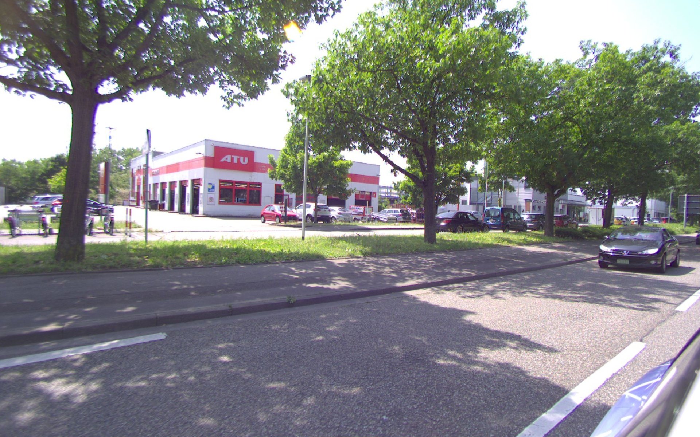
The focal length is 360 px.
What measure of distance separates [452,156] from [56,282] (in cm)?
1329

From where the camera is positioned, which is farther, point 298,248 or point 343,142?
point 343,142

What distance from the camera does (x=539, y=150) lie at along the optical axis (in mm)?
20881

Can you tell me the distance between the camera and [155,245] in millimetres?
9733

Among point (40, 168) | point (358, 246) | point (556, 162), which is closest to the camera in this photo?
point (358, 246)

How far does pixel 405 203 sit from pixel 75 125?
28.7 metres

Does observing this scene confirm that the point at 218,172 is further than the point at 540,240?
Yes

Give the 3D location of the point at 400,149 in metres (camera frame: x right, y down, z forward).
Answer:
(2.74, -3.06, 17.86)

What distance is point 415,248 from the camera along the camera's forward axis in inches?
493

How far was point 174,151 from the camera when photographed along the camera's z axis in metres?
41.7

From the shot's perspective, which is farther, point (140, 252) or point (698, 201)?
point (698, 201)

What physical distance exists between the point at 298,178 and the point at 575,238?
1734 cm

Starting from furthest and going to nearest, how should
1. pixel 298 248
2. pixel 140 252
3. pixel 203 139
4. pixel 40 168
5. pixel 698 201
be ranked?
pixel 40 168 > pixel 698 201 > pixel 203 139 > pixel 298 248 > pixel 140 252

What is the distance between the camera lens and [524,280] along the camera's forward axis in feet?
28.7

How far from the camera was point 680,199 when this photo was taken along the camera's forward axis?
59.0 meters

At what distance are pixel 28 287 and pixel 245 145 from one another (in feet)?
104

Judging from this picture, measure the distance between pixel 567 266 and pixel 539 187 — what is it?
40.7ft

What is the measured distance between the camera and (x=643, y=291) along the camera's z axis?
759 cm

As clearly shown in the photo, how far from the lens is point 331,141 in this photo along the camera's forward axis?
1502cm

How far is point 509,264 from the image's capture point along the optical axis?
35.1 feet

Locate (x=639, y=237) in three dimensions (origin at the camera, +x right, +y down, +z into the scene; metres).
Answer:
(9.31, 0.69, 11.45)

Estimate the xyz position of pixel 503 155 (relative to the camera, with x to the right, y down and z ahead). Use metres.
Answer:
(9.48, -3.40, 21.67)

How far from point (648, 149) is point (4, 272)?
28.9 metres
